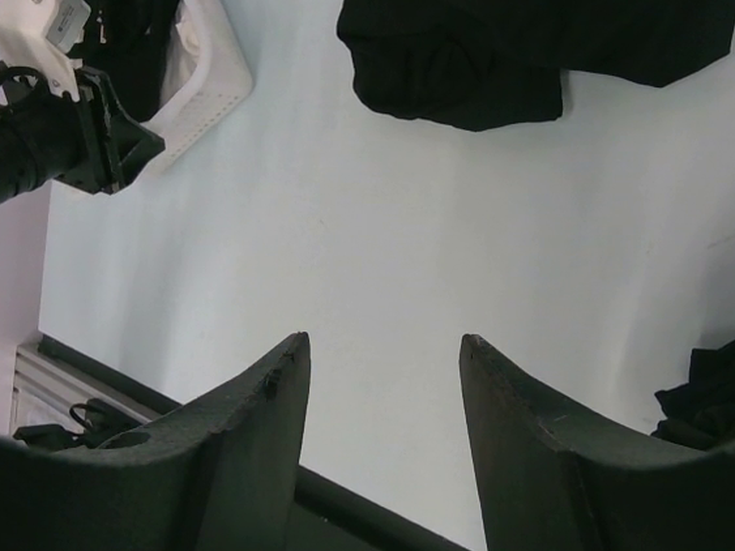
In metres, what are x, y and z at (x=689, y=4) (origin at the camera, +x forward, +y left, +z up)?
(0.316, -0.206, 0.173)

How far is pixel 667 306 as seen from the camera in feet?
1.189

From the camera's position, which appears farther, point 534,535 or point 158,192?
point 158,192

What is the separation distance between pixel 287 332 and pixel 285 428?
44.5cm

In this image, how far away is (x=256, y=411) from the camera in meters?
0.089

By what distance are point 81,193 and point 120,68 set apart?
0.207 meters

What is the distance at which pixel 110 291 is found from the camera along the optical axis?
71.3 cm

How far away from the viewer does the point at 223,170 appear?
0.592 m

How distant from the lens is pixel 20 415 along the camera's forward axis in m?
0.848

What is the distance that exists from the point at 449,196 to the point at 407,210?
0.140 feet

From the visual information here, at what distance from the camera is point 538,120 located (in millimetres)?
387

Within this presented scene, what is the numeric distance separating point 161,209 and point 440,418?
0.434 m

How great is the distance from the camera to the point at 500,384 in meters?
0.099

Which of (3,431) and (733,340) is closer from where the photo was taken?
(733,340)

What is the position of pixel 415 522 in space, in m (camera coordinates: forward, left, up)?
(0.479, -0.046, -0.235)

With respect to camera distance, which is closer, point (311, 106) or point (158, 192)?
point (311, 106)

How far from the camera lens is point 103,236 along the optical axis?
716mm

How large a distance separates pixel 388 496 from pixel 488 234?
271 millimetres

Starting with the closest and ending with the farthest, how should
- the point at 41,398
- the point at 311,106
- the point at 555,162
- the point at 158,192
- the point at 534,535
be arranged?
the point at 534,535
the point at 555,162
the point at 311,106
the point at 158,192
the point at 41,398

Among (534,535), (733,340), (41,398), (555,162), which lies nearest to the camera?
(534,535)

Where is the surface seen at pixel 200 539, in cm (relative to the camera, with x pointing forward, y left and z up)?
(6.5, 2.1, -3.4)

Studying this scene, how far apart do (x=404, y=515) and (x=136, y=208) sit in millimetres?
499

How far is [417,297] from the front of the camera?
469 millimetres
